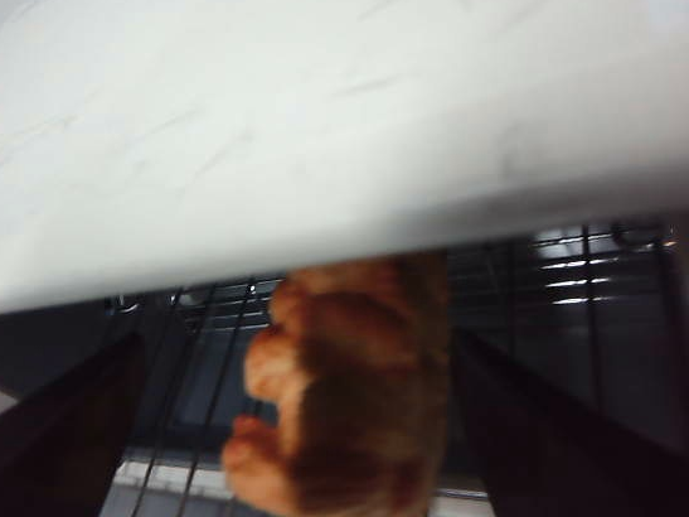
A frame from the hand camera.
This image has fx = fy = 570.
Give me the in-plane correction for aiming the gripper at the bread @ column 343, row 405. No need to be exact. right 1 cm and down 1 cm
